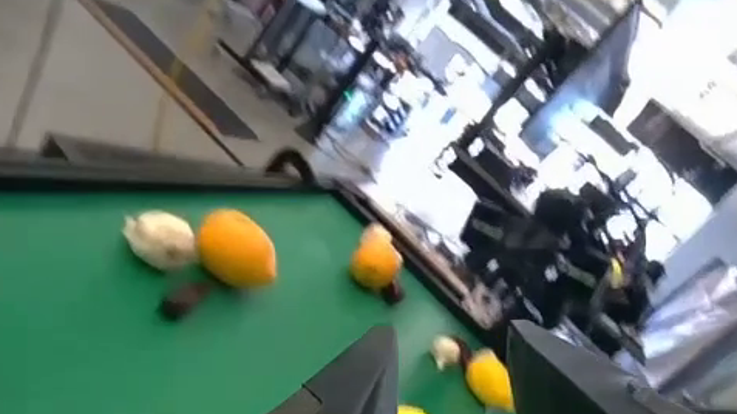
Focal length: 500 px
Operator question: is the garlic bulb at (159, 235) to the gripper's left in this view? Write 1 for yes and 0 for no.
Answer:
1
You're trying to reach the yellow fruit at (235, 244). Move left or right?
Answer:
Left
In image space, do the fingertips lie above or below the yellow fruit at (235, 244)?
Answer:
Below
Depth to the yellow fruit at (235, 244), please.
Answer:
41.8 centimeters
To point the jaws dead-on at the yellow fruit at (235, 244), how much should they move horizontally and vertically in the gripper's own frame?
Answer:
Left by 15.1 centimeters; down by 7.3 centimeters
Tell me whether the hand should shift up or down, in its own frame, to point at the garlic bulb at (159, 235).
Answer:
Down
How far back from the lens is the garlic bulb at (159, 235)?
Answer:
37.9 centimeters
